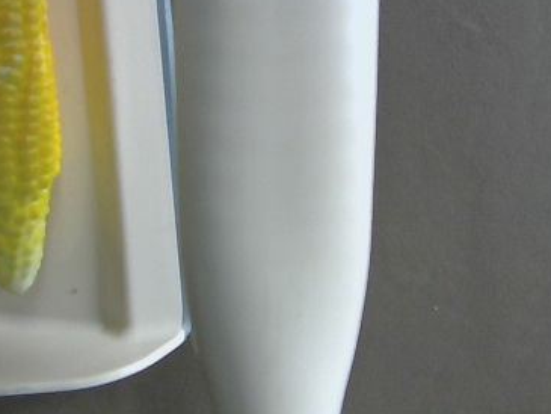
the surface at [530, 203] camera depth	9.3 inches
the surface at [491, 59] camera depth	9.0 inches
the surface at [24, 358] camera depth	9.5 inches
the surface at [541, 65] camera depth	9.0 inches
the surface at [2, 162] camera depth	7.8 inches
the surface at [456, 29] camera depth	8.9 inches
